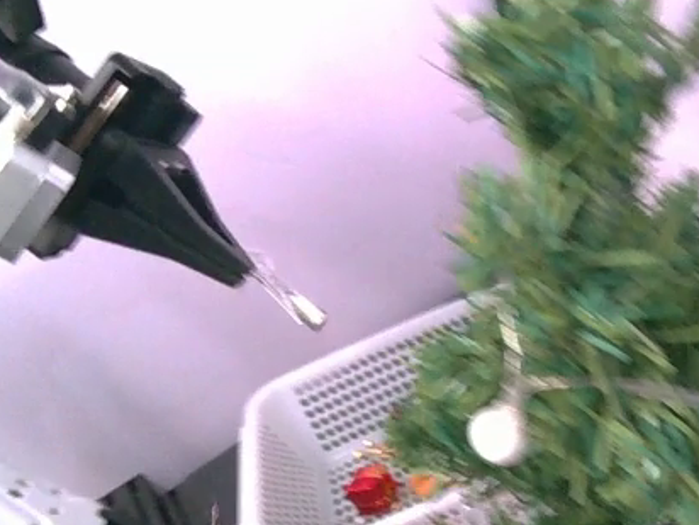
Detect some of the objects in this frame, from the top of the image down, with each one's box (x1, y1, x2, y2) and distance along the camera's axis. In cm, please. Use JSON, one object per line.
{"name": "white ball ornament", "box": [467, 403, 526, 467], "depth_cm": 18.0}
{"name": "red ornament", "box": [344, 464, 399, 517], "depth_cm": 61.6}

